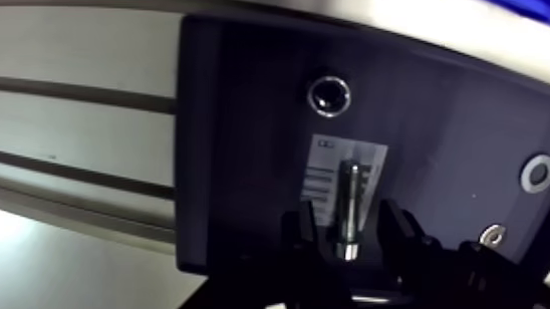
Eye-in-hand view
Left/right direction to push the flat washer located at [540, 173] to the black tray located at [236, 135]: left.
To reach the small nut located at [494, 235], the dark round socket located at [329, 94] would have to move horizontally in the image, toward the right.
For the flat washer located at [540, 173] versus the dark round socket located at [329, 94] in the camera frame, the vertical direction is down.
the on-screen vertical direction for getting the small nut located at [494, 235] to the dark round socket located at [329, 94] is up
Toward the small nut located at [494, 235], the black tray located at [236, 135] must move in the image in this vertical direction: down.
